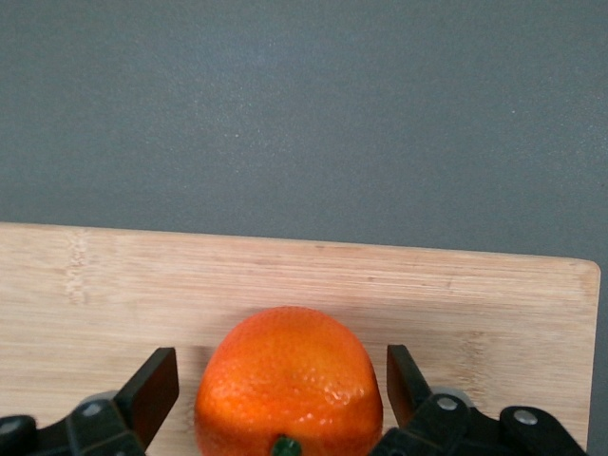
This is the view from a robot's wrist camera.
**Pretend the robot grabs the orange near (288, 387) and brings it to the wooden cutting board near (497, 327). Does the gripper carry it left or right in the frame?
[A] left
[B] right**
B

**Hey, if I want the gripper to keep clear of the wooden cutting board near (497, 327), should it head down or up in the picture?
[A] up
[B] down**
B

